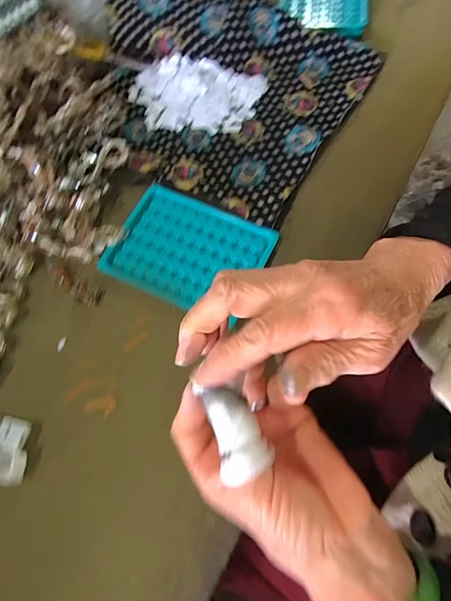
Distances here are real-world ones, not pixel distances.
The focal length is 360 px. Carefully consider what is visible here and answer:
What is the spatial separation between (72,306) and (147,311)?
6.6cm

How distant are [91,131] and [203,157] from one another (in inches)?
4.50

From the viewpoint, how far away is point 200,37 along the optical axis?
1.215 ft

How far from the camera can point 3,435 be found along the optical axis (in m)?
0.271

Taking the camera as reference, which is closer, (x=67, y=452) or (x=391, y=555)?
(x=391, y=555)

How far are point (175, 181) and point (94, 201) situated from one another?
77 mm

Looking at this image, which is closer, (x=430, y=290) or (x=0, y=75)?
(x=430, y=290)

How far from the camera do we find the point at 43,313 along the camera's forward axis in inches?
12.17

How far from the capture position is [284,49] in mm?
376

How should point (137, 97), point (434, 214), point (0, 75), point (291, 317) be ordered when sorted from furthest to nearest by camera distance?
point (137, 97) → point (0, 75) → point (434, 214) → point (291, 317)

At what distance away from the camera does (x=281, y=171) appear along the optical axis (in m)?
0.336

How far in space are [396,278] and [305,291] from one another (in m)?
0.062

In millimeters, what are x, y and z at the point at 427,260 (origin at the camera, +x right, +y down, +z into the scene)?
(123, -24, 217)

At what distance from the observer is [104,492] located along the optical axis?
0.843 feet

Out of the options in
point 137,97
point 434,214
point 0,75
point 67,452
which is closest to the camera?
point 434,214

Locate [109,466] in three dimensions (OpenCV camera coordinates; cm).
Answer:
(-8.3, 11.9, 26.2)

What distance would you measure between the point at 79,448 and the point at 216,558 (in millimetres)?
120

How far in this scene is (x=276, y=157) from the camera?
0.342 m

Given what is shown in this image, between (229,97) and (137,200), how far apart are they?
5.75 inches

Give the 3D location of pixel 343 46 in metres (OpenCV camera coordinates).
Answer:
(0.125, -0.271, 0.375)

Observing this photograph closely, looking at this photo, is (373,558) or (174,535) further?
(174,535)

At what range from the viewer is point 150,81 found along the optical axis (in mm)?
380

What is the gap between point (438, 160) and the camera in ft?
2.942
